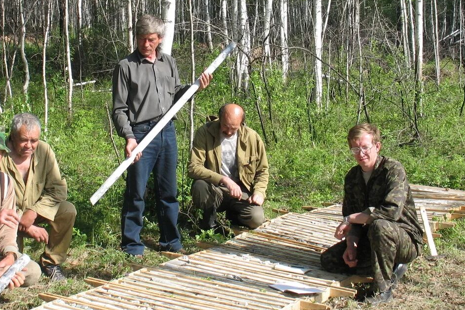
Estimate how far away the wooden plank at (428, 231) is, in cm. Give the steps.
Edges: (421, 205), (434, 257)
Physical size ≈ 40.9 cm
Apparent size = √((434 − 421)² + (257 − 205)²) = 54 px
Focal length ≈ 630 px
Depth = focal length × physical size / apparent size = 630 × 40.9 / 54 = 477.2 cm
